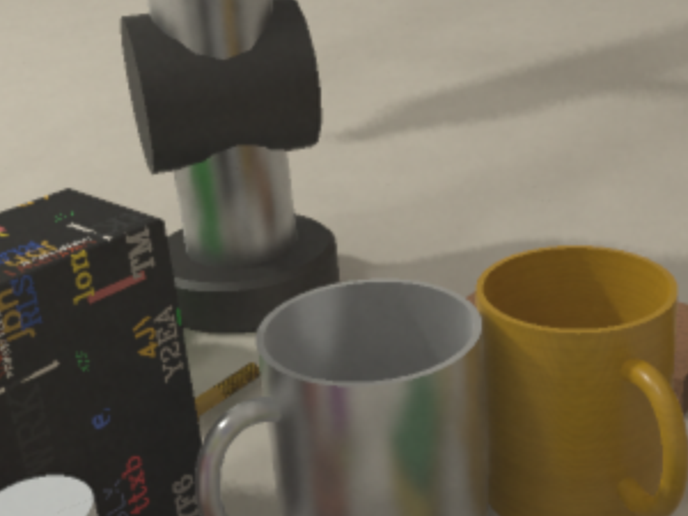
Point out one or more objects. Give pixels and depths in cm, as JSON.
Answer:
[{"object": "box", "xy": [40, 370], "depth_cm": 37.9}]

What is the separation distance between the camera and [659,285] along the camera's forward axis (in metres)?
0.465

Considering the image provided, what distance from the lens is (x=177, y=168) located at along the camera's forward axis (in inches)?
25.63

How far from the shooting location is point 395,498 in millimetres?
410

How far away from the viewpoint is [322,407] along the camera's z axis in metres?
0.398
